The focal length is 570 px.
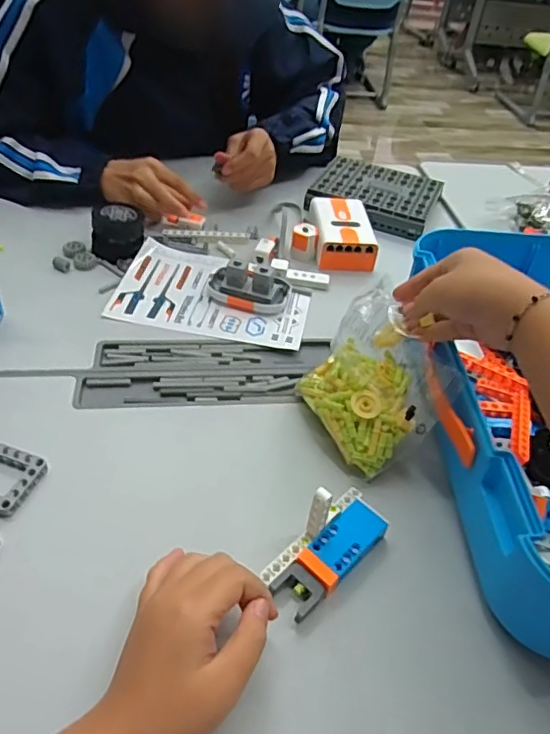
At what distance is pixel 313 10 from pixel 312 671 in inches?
99.71

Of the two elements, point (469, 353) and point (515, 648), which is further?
point (469, 353)

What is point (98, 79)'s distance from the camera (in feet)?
2.420

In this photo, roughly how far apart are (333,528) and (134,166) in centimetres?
51.8

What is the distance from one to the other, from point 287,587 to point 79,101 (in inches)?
26.64

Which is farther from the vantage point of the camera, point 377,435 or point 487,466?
point 377,435

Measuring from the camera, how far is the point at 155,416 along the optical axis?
1.664 ft

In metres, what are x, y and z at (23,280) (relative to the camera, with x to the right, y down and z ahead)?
(-0.271, -0.093, 0.611)

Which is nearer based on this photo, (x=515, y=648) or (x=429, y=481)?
(x=515, y=648)

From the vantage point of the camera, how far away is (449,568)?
416 millimetres

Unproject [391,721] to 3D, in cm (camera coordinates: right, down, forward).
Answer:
(7.3, 22.1, 35.3)

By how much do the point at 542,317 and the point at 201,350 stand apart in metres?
0.327

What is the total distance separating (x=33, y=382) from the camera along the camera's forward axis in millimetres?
509

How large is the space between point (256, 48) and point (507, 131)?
2076mm

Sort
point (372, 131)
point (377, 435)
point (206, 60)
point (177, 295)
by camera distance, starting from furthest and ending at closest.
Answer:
point (372, 131), point (206, 60), point (177, 295), point (377, 435)

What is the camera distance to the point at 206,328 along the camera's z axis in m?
0.591

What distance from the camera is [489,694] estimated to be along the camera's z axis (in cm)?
36.2

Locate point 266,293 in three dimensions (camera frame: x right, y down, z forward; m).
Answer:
(-0.009, -0.079, 0.613)

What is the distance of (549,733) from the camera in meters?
0.343

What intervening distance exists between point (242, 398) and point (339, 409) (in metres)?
0.101

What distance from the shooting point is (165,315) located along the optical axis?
0.599 meters

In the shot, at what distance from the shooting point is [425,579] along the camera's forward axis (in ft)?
1.348

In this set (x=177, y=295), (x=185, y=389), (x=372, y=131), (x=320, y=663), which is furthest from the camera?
(x=372, y=131)
